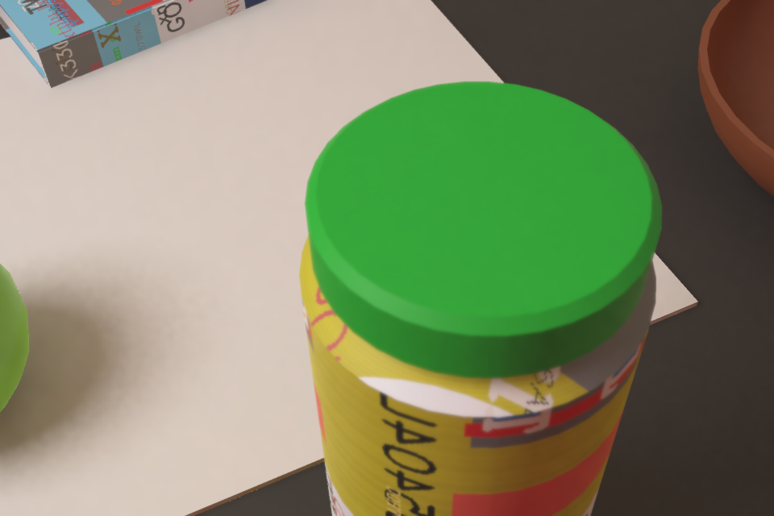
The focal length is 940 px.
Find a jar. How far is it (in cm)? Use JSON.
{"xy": [475, 301], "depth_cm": 13.8}
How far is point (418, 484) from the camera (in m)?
0.169
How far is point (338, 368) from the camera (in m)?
0.158
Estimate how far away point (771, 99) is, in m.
0.394
